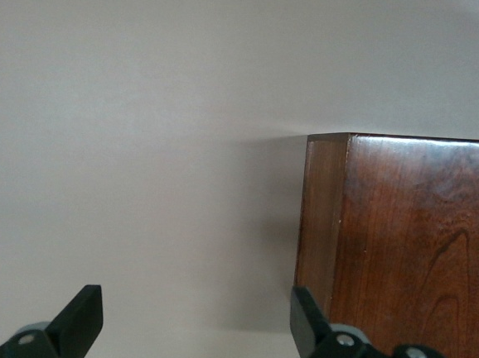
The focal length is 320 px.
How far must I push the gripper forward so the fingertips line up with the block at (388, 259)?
24.7 cm.
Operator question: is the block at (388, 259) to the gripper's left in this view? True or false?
False.
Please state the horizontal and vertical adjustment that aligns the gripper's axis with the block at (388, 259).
Right by 23.4 cm, down by 6.0 cm.
